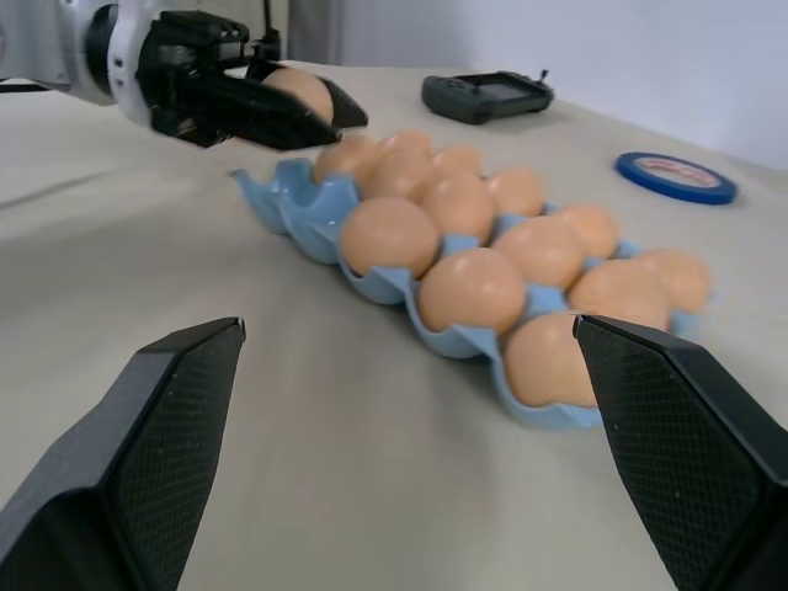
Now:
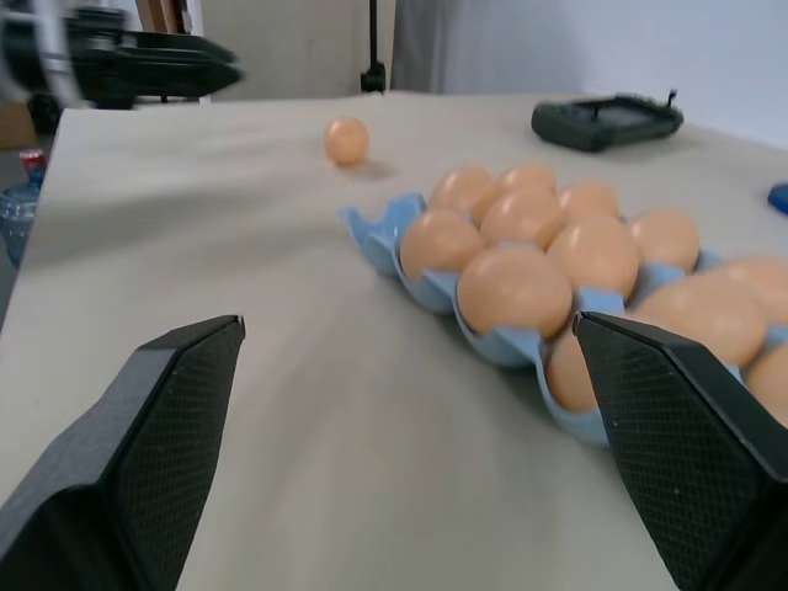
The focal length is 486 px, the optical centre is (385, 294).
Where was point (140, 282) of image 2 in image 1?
[26, 246]
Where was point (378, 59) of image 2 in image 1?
[273, 26]
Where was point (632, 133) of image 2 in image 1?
[509, 106]
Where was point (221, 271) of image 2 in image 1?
[113, 234]
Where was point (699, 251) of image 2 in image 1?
[543, 203]
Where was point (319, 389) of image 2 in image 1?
hidden
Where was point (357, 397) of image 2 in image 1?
[252, 338]
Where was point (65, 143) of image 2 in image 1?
out of view
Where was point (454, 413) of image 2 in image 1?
[340, 346]
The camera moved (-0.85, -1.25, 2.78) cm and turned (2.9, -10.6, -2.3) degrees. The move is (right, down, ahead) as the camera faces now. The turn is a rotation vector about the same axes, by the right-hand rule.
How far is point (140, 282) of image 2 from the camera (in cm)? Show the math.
In image 1: (26, 246)
Lens distortion: small
Corrected for the turn = (26, 246) rotated by (-2.9, 10.6, 2.3) degrees = (152, 263)
Disparity in y = 263 − 282 = -19 px
Pixels from centre = 263 − 294 = -31 px
Depth = (focal length × move down − pixels from centre × move ahead) ÷ disparity = (486 × (-1.25) − (-31) × 2.78) ÷ (-19) = (-607.5 − (-86.18)) ÷ (-19) = -521.32 ÷ (-19) = 27.4 cm
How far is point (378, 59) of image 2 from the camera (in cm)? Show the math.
In image 1: (273, 26)
Lens distortion: small
Corrected for the turn = (273, 26) rotated by (-2.9, 10.6, 2.3) degrees = (376, 61)
Disparity in x = 376 − 378 = -2 px, too small to triangulate
Estimated depth ≈ 113.5 cm
